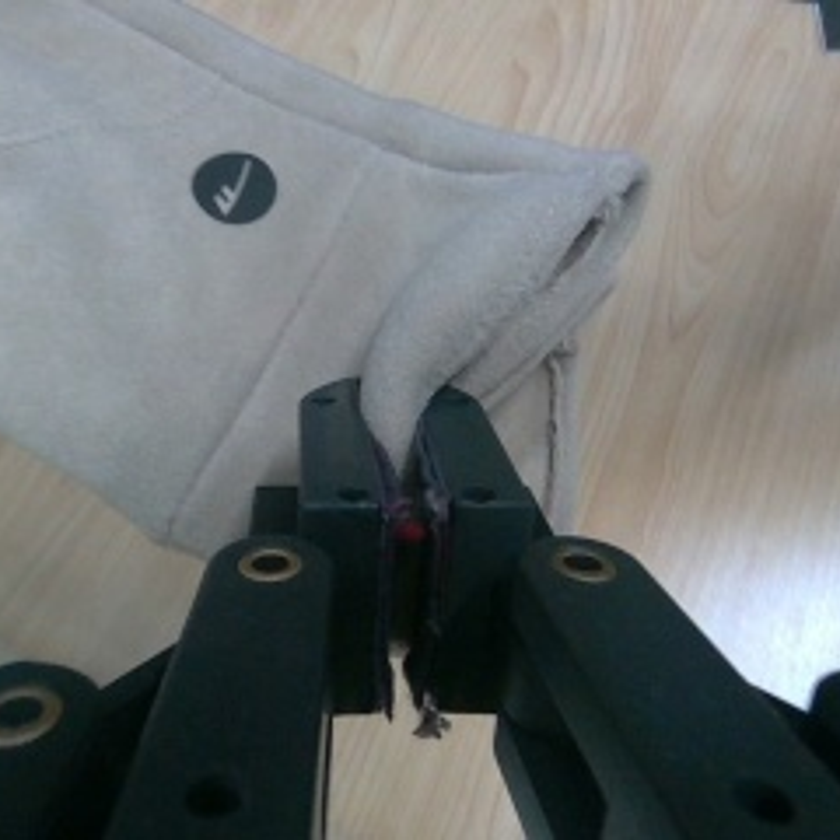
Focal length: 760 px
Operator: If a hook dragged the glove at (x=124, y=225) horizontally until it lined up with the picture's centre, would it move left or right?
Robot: right
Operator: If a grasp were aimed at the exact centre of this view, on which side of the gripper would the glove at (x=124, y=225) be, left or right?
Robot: left
